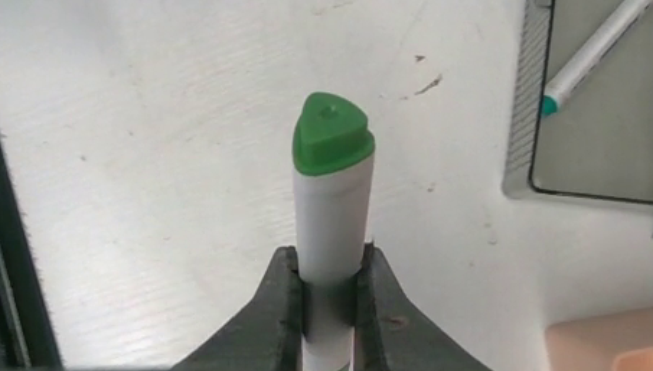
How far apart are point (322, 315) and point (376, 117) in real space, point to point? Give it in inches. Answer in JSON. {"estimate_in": 8.6}
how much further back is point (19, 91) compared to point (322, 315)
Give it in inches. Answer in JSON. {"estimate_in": 8.5}
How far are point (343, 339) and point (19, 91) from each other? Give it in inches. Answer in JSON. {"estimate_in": 11.1}
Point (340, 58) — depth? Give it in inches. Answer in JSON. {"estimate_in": 13.4}
